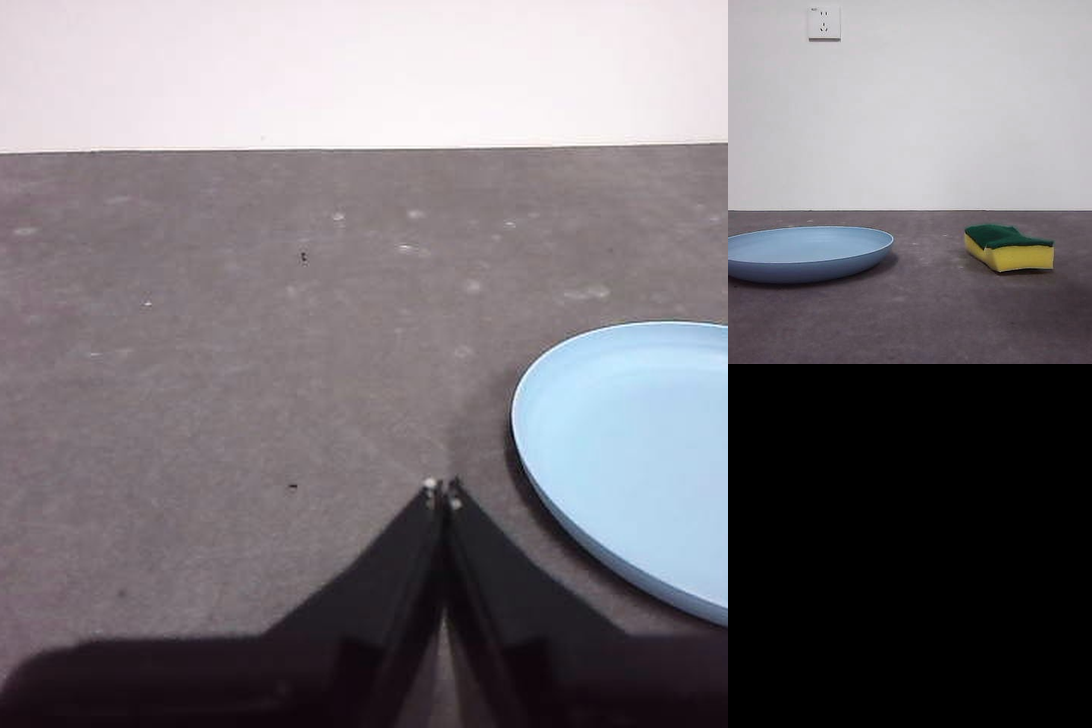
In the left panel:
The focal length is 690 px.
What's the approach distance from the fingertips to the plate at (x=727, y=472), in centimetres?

16.4 cm

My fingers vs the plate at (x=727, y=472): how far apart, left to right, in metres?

right 0.130 m

